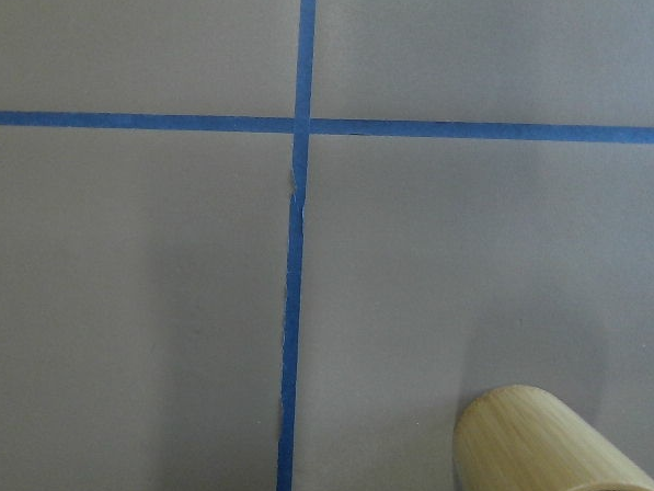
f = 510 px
From where the picture was taken, the point at (x=599, y=353) is about 319 mm away.
Judging by eye, the point at (x=224, y=267) is 335 mm from the camera.
From the point at (x=537, y=375) to the point at (x=369, y=241) it is 135 mm.
The range from the camera to the point at (x=216, y=139) is 333 mm.
